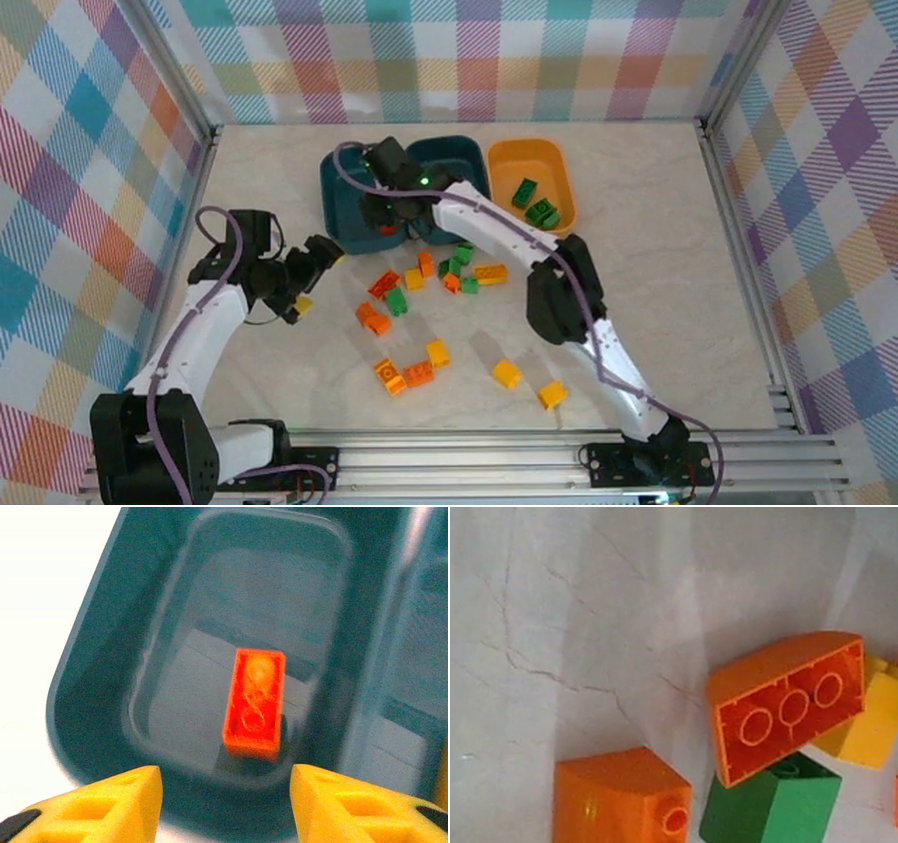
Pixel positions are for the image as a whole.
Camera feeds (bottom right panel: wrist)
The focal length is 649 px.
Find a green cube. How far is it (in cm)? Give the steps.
Location: (772, 817)
Edges: (709, 797), (824, 835)
Span in the image = sqrt((824 - 709)**2 + (835 - 797)**2) = 121 px
Physical span ~ 4.4 cm
Depth = focal length * physical span / span in the image = 649 * 4.4 / 121 = 23.6 cm
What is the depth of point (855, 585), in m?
0.25
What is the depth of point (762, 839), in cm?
21.5
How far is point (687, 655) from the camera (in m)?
0.21
